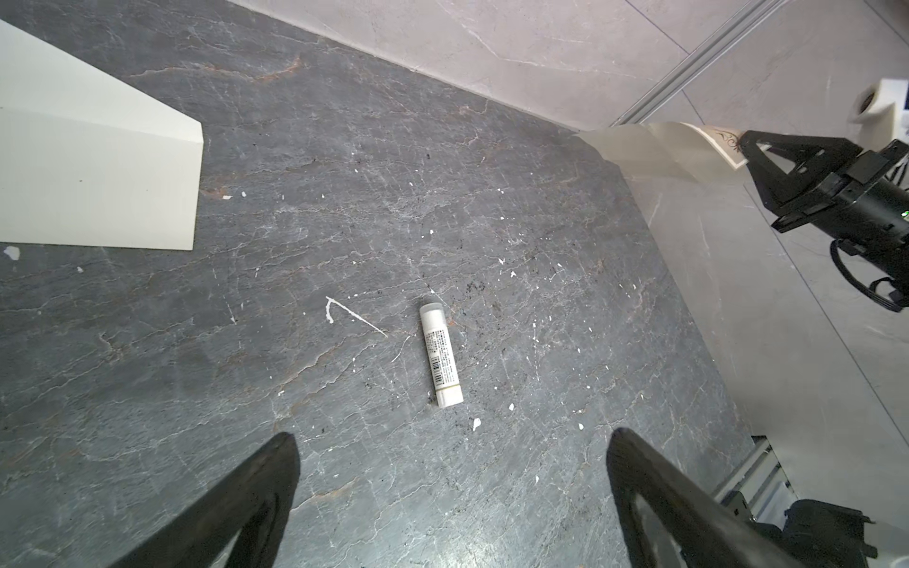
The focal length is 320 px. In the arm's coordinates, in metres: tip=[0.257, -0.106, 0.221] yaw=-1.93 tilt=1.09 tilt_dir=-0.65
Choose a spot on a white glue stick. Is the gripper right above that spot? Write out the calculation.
White glue stick: at (450, 395)
Going straight down, the gripper lands at: (324, 468)
Error right in the image: about 0.102 m
Error up in the image: about 0.058 m
Image right, in the arm's axes = (cos(yaw), sin(yaw)) = (cos(-1.93), sin(-1.93)) = (-0.352, -0.936)
Image up, in the arm's axes = (-sin(yaw), cos(yaw)) = (0.936, -0.352)
Move = error right * image right + error up * image up = 0.102 * (-0.352, -0.936) + 0.058 * (0.936, -0.352) = (0.018, -0.116) m
New position = tip + move = (0.257, -0.106) + (0.018, -0.116) = (0.275, -0.222) m
Distance to move = sqrt(0.018^2 + (-0.116)^2) = 0.117 m
Lined up (within 0.02 m)? 0.117 >= 0.02, so no
